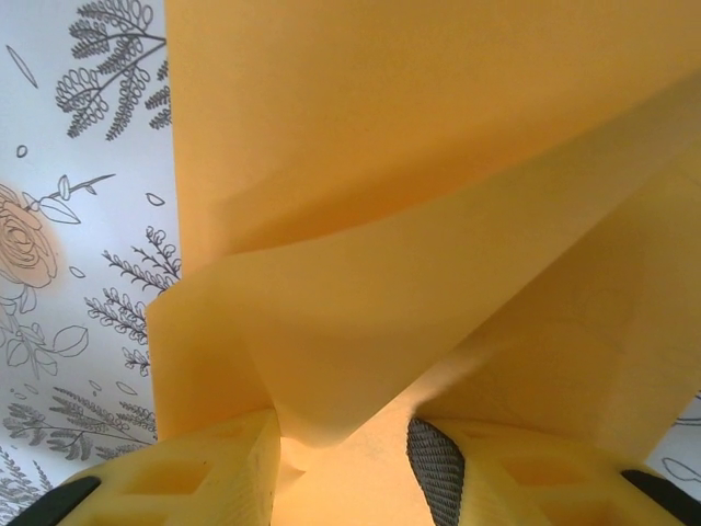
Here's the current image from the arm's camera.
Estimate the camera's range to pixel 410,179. 6.6 cm
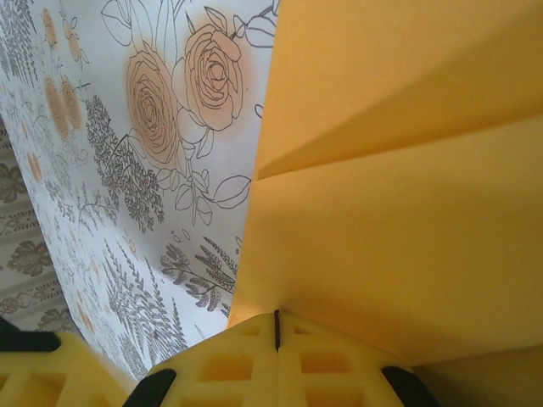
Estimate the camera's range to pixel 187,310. 14.8 cm
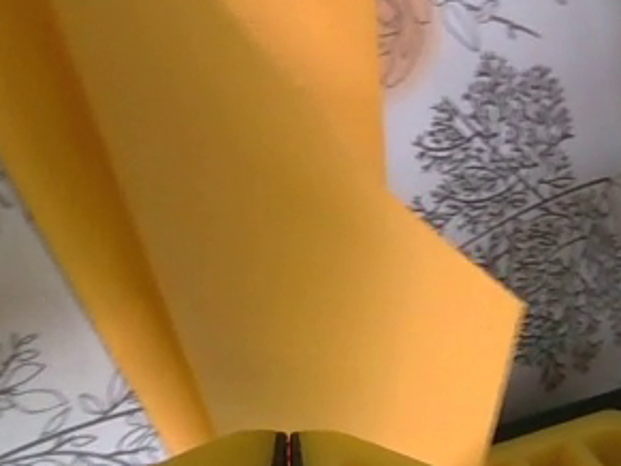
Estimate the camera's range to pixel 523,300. 17.4 cm
